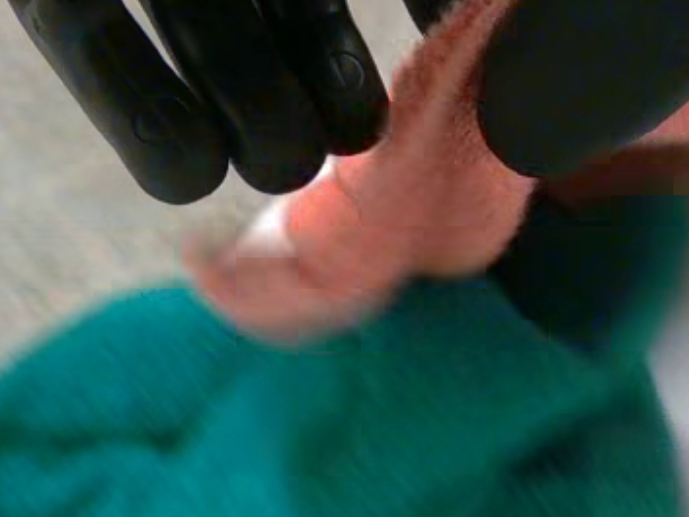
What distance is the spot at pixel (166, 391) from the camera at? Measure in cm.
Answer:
22.8 centimetres
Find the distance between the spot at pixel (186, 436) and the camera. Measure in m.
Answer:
0.221 metres
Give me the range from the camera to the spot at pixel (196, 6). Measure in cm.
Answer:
11.9 centimetres
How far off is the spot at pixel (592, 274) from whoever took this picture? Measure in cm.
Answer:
22.4 centimetres
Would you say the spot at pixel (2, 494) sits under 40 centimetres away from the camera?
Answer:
yes
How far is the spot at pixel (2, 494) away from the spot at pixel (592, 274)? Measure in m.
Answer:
0.189 metres
